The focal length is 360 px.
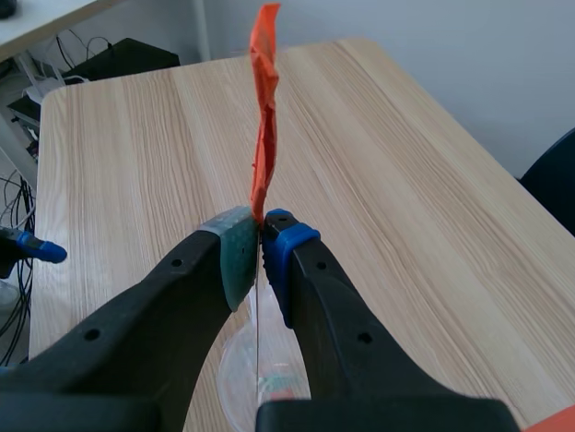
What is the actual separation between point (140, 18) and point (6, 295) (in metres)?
1.01

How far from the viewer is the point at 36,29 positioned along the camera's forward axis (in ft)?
2.20

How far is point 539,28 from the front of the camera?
721 millimetres

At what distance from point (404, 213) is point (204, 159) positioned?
273 millimetres

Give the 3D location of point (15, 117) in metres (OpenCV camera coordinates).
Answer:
(-0.675, -0.243, 0.892)

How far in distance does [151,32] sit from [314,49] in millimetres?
922

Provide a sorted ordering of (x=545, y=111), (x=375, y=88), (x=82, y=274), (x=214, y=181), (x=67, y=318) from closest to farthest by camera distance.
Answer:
(x=67, y=318), (x=82, y=274), (x=214, y=181), (x=375, y=88), (x=545, y=111)

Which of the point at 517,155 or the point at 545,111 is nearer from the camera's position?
the point at 545,111

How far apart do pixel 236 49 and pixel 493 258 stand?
1041mm

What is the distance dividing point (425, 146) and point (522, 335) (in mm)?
276

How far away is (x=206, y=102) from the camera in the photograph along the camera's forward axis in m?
0.56

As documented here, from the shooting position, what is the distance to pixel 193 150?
19.71 inches

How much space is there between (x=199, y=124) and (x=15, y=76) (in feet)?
5.25

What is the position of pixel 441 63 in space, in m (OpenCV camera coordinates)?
(0.389, -0.386, 0.893)

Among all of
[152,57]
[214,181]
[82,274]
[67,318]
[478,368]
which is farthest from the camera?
[152,57]

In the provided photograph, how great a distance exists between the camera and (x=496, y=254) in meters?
0.41

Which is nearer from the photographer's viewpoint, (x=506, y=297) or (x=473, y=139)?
(x=506, y=297)

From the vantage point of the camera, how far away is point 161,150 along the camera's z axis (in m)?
0.50

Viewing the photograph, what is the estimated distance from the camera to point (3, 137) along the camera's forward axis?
27.09 inches

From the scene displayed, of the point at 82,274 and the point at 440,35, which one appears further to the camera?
the point at 440,35

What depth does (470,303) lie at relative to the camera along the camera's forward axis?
0.37 meters

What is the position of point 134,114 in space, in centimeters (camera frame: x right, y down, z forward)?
(-23.1, -15.2, 54.3)

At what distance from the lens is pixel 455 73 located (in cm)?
88.6
